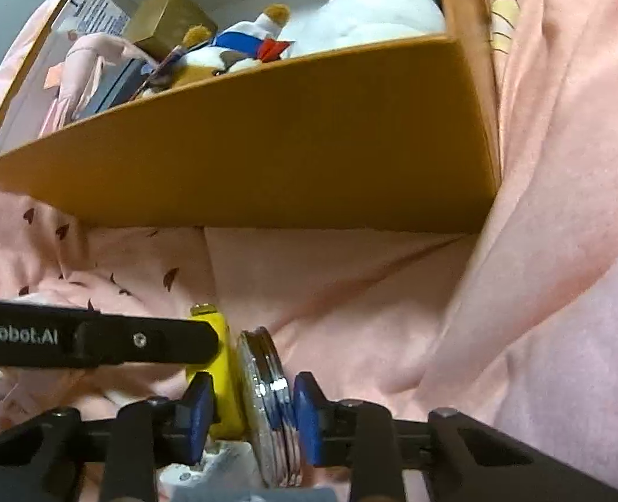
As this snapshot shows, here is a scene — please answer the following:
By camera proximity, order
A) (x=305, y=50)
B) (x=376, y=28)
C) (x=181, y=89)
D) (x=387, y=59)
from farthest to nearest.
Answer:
(x=305, y=50), (x=376, y=28), (x=181, y=89), (x=387, y=59)

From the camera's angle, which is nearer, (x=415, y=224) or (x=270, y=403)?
(x=270, y=403)

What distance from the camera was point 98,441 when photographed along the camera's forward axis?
7.7cm

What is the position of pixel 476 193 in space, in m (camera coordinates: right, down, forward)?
(0.063, -0.022, 0.154)

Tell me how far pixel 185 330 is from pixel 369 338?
79mm

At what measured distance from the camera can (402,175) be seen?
0.15 metres

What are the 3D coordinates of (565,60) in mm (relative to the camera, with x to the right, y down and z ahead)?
(95, -70, 127)

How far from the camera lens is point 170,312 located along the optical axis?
237mm

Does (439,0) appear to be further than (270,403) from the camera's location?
Yes

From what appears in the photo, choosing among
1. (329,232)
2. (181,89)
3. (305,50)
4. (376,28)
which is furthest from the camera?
(329,232)

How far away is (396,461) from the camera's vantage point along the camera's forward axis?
0.229 feet

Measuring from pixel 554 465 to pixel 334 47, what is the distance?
169 mm

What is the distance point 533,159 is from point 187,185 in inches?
5.99

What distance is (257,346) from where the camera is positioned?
14.9cm

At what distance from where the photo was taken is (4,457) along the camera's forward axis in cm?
6.0

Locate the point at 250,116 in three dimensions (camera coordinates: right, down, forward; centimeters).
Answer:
(-1.8, -4.3, 13.4)

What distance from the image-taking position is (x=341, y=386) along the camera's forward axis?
0.18 metres

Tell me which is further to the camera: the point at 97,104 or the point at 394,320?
the point at 97,104

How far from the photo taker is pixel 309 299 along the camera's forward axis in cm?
20.8

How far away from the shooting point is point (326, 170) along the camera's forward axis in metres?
0.16

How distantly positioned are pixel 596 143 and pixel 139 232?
278 millimetres

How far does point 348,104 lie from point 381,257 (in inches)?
3.76
